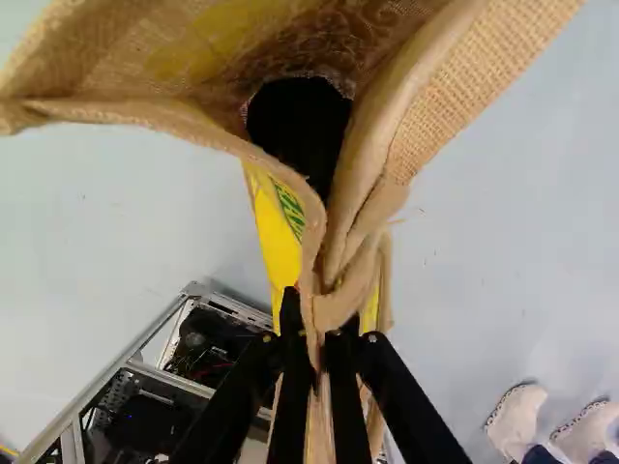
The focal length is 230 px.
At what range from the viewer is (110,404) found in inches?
12.86

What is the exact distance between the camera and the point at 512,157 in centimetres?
57.6

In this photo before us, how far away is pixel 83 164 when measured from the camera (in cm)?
56.8

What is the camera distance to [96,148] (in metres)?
0.557

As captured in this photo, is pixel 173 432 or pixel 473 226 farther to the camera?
pixel 473 226

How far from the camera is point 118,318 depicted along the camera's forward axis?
2.319 ft

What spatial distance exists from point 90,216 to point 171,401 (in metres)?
0.552

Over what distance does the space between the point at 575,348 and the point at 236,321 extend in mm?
1136

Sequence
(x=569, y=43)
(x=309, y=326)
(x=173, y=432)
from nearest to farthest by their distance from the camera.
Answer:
(x=309, y=326) → (x=173, y=432) → (x=569, y=43)

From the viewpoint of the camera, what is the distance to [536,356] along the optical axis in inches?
30.64

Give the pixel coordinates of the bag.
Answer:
(426, 105)

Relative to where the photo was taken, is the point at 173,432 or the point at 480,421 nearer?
the point at 173,432

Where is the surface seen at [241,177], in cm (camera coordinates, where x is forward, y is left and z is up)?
(58.5, 19.7, 16.1)

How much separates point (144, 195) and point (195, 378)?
476 mm

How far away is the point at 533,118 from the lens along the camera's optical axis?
0.548m

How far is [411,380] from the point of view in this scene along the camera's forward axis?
0.102m

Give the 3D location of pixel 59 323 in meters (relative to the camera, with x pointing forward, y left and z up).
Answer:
(0.708, 0.828, -0.263)

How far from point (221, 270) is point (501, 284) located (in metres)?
0.830
